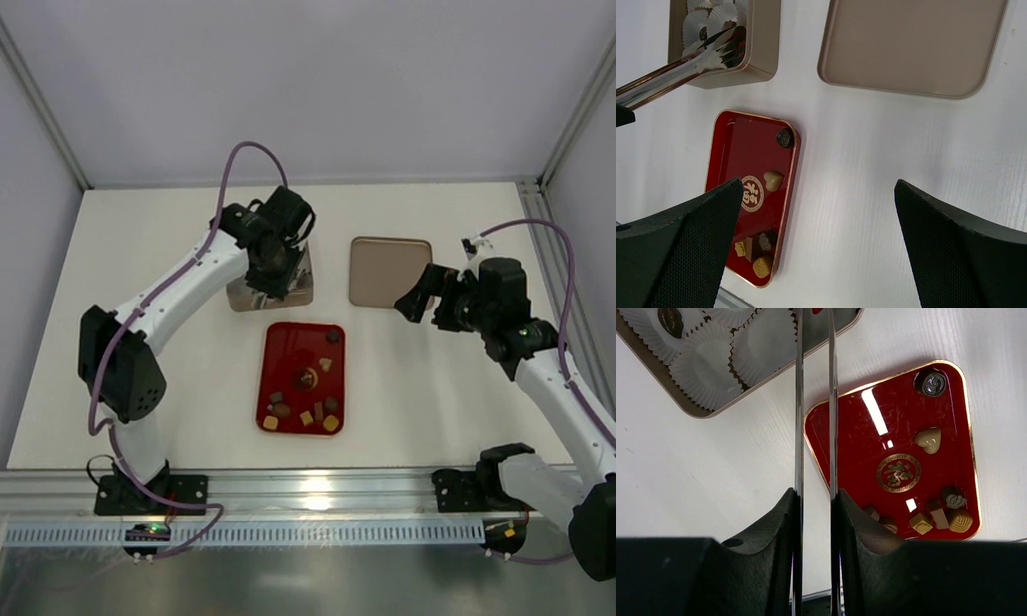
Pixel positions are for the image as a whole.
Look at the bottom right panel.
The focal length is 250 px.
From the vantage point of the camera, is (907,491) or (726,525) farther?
(726,525)

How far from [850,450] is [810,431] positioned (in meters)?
0.054

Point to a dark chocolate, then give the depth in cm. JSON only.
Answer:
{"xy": [670, 320], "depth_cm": 23.2}

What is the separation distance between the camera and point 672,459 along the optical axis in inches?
12.54

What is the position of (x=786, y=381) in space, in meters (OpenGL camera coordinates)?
(-0.038, 0.087, -0.266)

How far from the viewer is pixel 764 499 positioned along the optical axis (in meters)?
0.340

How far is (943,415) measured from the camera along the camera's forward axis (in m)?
0.271

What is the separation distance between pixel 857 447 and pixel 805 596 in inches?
11.51

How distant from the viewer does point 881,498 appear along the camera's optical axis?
12.83 inches

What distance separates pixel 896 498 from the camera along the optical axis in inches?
12.80

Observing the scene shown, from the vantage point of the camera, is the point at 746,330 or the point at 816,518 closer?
the point at 746,330

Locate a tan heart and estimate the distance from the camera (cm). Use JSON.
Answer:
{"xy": [929, 440], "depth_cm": 27.6}

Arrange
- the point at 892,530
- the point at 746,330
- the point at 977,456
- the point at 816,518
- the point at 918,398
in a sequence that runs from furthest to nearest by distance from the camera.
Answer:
the point at 816,518 > the point at 892,530 > the point at 977,456 > the point at 918,398 > the point at 746,330

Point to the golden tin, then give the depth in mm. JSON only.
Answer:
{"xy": [699, 412], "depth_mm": 234}

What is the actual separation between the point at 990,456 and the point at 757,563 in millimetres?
324

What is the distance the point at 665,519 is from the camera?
1.204ft

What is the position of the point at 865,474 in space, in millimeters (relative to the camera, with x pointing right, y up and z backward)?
(53, -14, -311)

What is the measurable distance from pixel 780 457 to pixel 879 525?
0.757 feet

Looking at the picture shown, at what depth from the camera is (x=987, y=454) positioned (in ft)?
0.963

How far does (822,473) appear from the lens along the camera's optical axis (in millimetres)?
305
